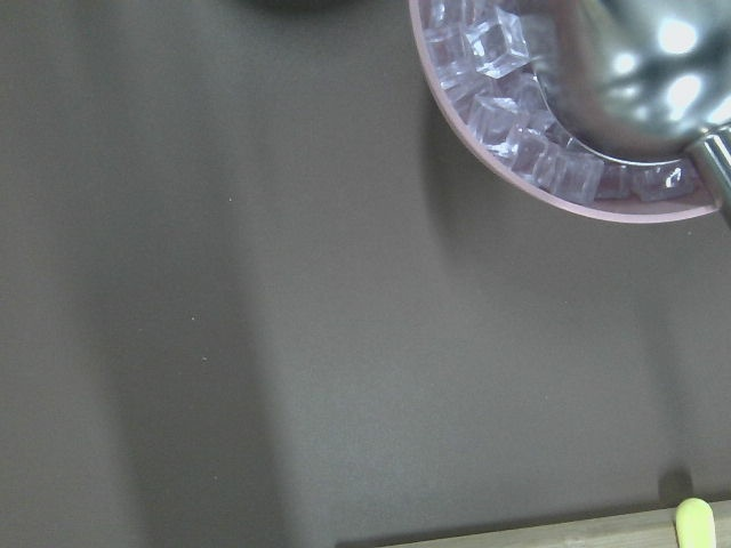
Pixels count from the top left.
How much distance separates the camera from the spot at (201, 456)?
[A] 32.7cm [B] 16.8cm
A
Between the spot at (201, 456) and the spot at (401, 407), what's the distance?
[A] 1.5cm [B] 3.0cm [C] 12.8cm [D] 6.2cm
C
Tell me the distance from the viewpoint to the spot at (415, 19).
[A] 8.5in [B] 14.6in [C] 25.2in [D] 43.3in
A
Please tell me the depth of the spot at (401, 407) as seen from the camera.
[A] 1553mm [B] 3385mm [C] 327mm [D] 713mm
C
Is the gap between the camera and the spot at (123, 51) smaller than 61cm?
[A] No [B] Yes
B
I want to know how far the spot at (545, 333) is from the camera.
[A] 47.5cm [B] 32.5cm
B
